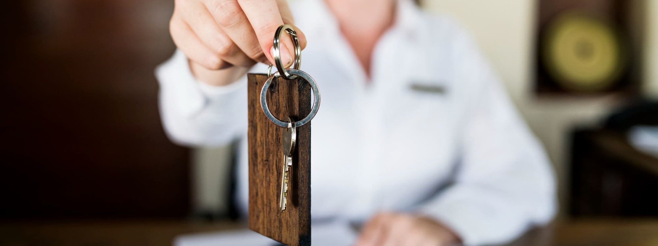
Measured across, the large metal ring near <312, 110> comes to 3 cm.
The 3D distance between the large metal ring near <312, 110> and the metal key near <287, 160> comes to 3 cm.
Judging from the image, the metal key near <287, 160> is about 5 cm long.
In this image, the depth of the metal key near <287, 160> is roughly 37 cm.
